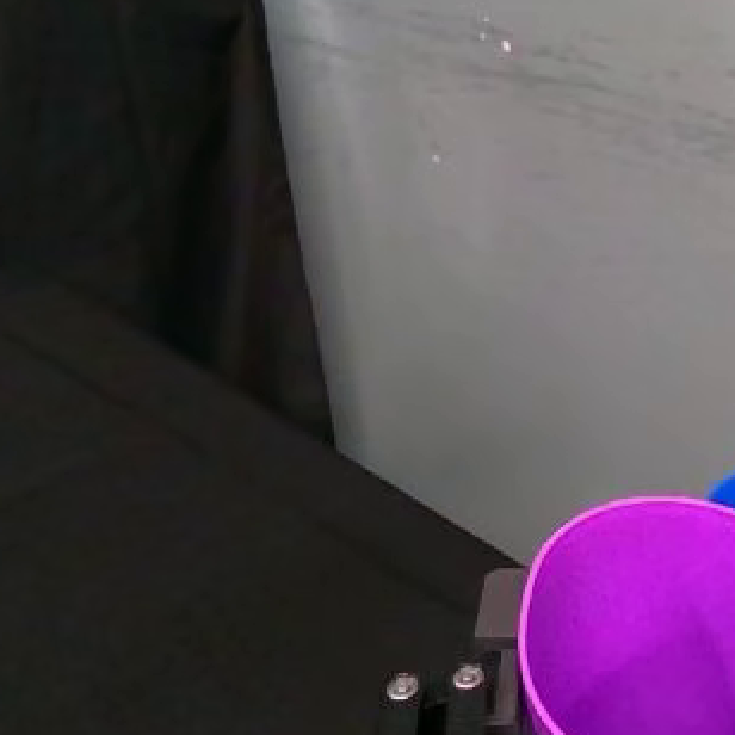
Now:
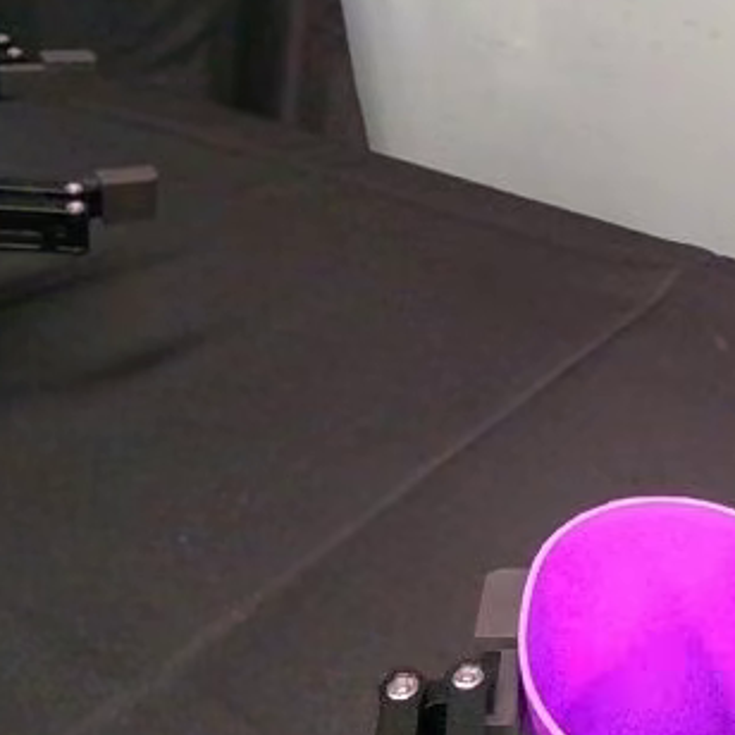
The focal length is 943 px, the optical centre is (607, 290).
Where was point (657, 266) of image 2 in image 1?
hidden
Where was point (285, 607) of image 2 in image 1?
out of view
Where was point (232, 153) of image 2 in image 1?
[105, 400]
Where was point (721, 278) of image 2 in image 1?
hidden
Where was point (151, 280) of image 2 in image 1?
out of view
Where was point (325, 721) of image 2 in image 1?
out of view
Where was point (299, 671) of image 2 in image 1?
out of view
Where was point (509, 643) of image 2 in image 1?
on the gripper
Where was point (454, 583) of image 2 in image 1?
out of view
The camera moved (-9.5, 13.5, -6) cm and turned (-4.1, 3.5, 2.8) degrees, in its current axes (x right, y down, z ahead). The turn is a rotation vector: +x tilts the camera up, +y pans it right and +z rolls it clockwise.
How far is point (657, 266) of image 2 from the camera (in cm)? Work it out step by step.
In image 1: hidden, so can't triangulate
Depth by eye ≈ 49.1 cm
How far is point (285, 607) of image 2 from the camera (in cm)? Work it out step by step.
In image 1: out of view, so can't triangulate
Depth by eye ≈ 28.0 cm
